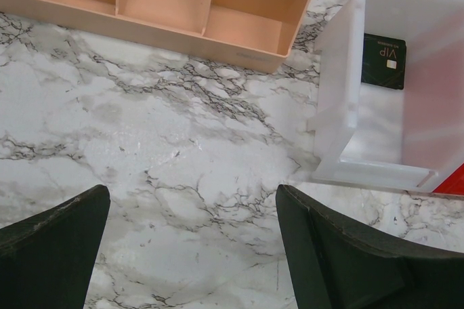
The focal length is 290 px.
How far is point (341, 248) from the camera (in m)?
0.081
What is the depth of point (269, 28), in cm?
31.4
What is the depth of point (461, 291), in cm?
4.8
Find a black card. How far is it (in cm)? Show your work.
Pixel: (383, 49)
Edges: (382, 86), (385, 37)
Span in pixels = √((385 - 382)² + (86 - 37)²) = 49 px
Physical span ≈ 5.6 cm
Distance from the camera = focal length × physical span / span in pixels = 290 × 5.6 / 49 = 33.1 cm
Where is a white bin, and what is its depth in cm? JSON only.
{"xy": [397, 137], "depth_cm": 31.6}
